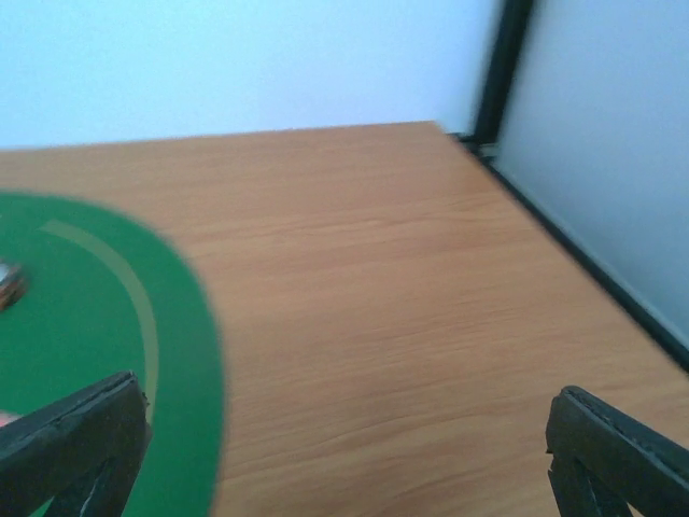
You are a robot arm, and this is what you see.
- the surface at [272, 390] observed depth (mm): 215
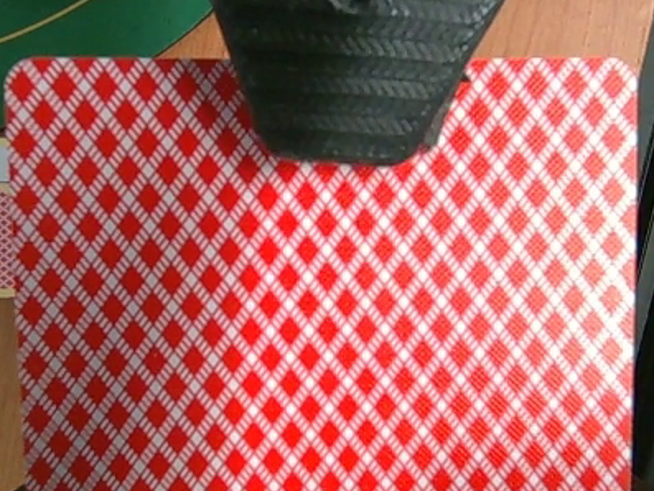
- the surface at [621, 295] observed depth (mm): 66
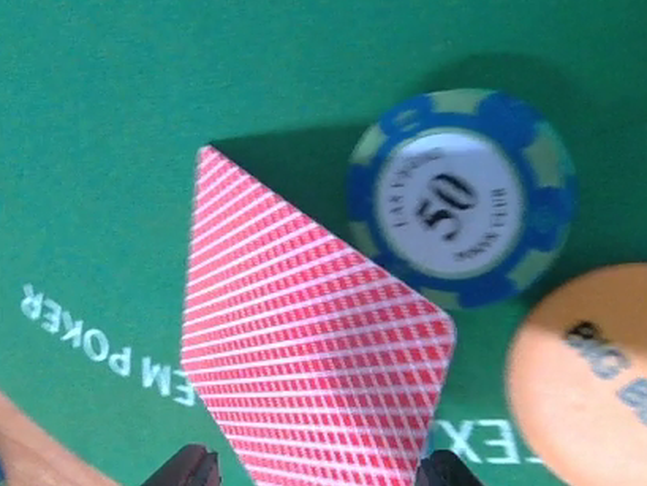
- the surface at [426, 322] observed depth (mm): 110
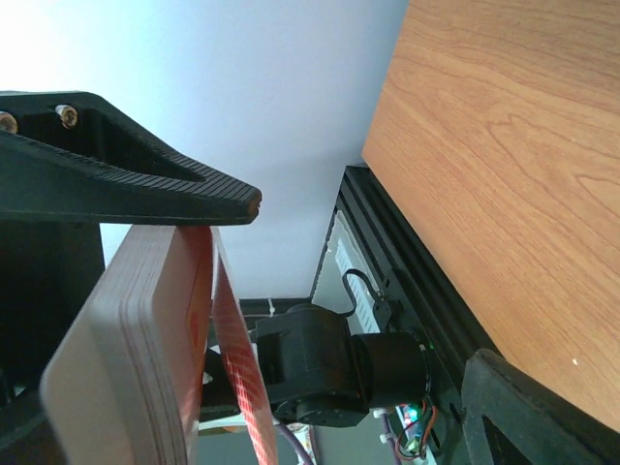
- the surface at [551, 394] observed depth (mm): 67
